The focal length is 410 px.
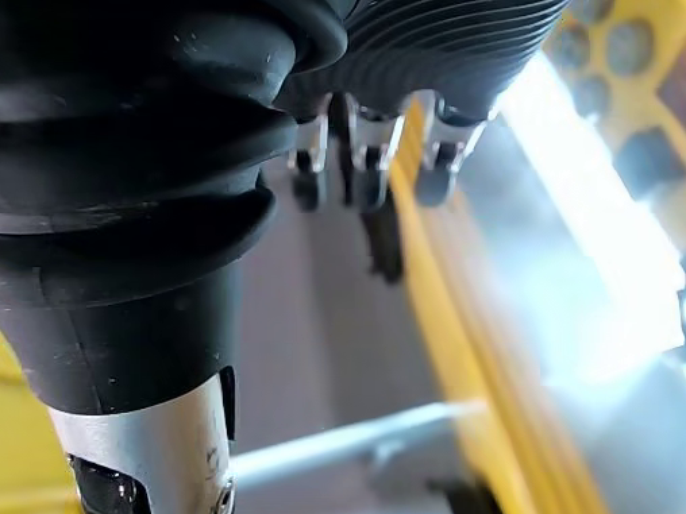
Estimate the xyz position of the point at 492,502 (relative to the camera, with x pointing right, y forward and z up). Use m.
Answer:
(0.141, 0.401, -0.234)

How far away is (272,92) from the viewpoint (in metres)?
0.062

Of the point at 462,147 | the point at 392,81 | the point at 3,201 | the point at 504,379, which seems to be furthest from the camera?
the point at 504,379

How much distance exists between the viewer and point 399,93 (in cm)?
12.0

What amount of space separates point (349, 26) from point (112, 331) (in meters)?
0.072

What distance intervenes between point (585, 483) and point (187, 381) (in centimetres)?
34.9

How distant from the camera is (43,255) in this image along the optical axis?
1.91 inches

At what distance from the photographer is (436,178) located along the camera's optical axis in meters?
0.170

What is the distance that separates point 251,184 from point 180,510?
5.7 cm

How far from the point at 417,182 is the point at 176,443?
0.469ft

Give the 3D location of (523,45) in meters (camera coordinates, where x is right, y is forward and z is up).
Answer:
(0.043, 0.099, 0.050)

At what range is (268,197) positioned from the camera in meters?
0.066

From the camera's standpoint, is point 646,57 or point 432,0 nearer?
point 432,0

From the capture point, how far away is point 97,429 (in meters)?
0.062

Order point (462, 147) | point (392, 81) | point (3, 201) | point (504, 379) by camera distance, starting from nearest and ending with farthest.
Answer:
point (3, 201), point (392, 81), point (462, 147), point (504, 379)

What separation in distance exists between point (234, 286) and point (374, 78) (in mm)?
72

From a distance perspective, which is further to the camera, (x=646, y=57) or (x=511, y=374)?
(x=646, y=57)

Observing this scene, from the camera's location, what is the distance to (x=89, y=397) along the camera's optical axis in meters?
0.059

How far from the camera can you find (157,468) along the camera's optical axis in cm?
6.5

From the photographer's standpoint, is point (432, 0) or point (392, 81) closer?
point (432, 0)

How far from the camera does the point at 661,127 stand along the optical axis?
71.2 cm

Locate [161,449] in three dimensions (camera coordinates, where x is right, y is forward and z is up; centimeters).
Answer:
(-2.9, 6.4, -3.1)
